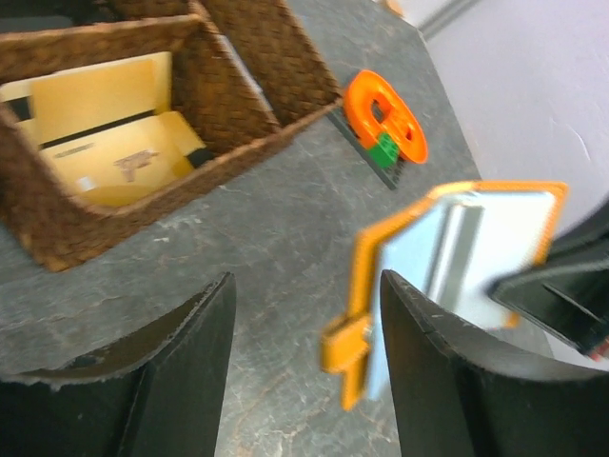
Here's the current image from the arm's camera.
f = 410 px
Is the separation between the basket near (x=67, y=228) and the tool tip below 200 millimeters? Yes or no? Yes
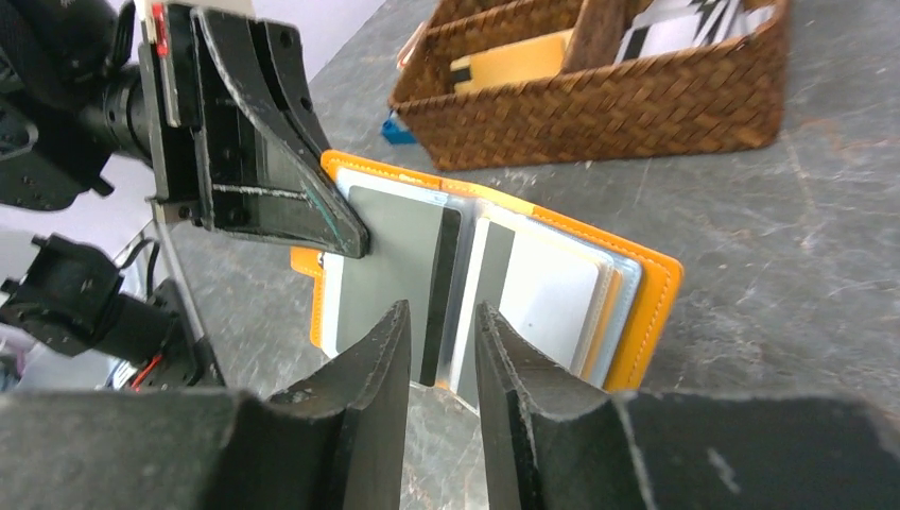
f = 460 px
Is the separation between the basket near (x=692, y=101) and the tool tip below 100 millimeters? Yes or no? No
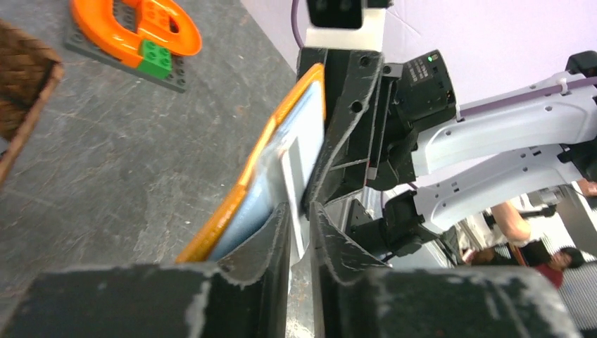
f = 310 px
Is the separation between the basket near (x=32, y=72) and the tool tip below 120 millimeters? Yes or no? No
